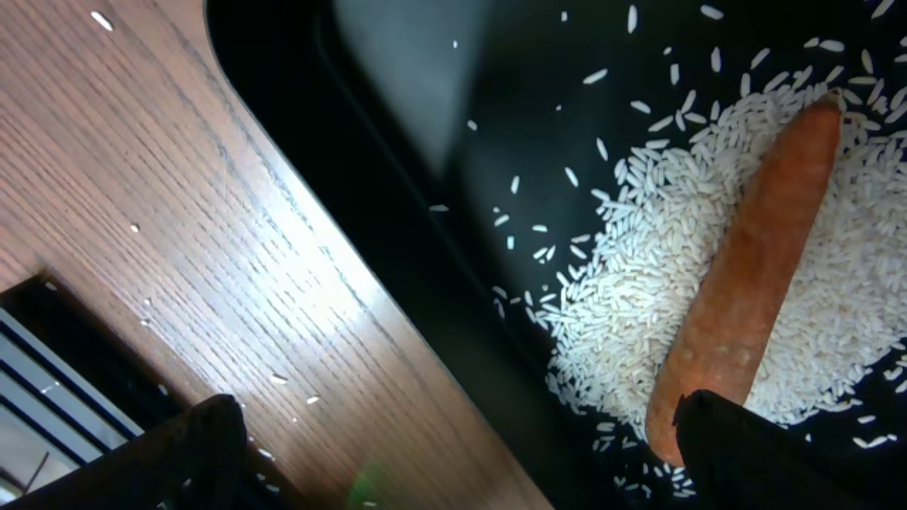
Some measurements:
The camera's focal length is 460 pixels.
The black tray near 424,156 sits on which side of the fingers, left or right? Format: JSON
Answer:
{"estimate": "left"}
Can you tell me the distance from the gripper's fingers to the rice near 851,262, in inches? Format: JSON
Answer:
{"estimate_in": 5.7}
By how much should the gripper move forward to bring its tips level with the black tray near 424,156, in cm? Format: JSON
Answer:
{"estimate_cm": 8.3}
